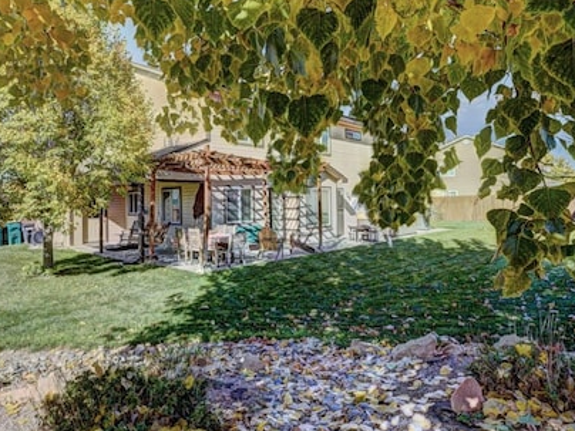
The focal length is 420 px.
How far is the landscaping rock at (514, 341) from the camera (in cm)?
412.3
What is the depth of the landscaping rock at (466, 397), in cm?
303.1
